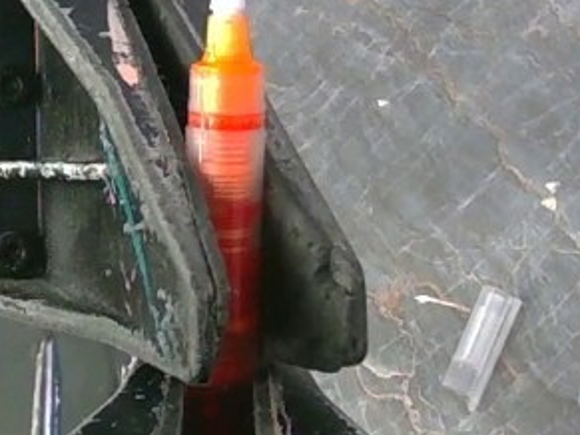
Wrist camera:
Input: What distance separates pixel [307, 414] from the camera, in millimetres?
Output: about 100 mm
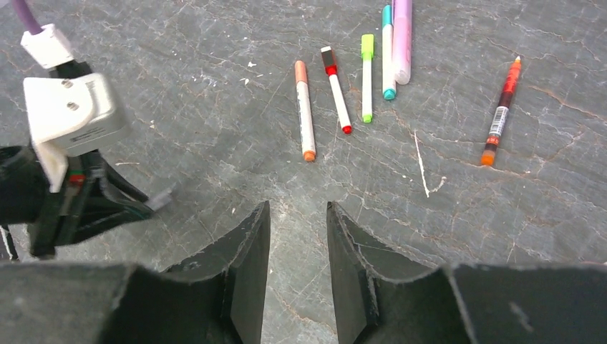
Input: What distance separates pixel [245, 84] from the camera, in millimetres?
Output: about 369 mm
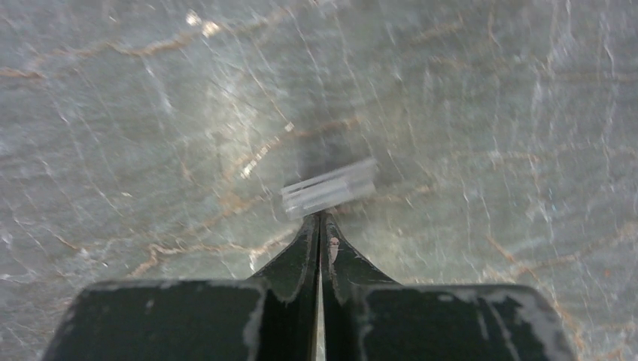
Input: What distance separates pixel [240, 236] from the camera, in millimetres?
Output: about 154 mm
